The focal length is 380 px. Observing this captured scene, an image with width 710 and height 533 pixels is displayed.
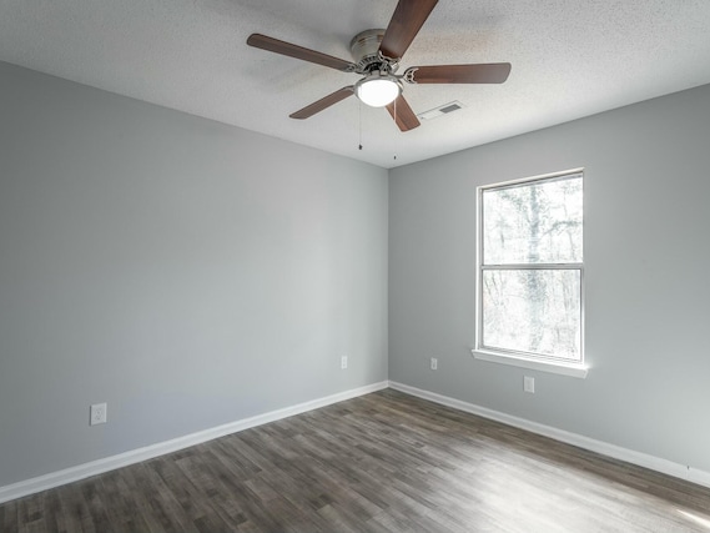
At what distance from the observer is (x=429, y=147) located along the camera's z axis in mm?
3698

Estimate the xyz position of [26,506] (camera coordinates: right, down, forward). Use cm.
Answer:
(-186, 136, 221)

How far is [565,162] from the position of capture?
3.05 meters

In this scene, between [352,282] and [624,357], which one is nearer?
[624,357]

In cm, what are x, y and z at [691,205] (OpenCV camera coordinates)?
(221, -40, 245)

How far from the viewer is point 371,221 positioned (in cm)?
435

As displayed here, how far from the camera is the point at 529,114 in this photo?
2.89 metres

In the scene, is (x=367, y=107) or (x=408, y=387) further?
(x=408, y=387)

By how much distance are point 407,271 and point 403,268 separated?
6cm

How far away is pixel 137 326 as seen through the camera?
9.03 feet

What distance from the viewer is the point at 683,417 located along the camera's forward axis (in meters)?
2.45

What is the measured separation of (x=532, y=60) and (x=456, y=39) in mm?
518

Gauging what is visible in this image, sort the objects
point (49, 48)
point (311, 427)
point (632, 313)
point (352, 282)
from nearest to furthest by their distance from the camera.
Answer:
point (49, 48) → point (632, 313) → point (311, 427) → point (352, 282)

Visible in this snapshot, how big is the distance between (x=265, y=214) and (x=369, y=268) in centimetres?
140

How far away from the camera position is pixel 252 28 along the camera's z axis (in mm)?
1935

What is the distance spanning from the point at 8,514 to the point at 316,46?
3.05 m

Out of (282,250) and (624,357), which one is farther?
(282,250)

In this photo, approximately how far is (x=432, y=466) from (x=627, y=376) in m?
1.54

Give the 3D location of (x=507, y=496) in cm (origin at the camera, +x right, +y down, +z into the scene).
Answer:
(91, 137, 226)

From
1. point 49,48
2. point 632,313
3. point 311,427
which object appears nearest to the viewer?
point 49,48

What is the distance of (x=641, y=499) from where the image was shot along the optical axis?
2.20 m

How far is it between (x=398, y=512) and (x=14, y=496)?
2.23m

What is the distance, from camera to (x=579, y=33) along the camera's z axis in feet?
6.28
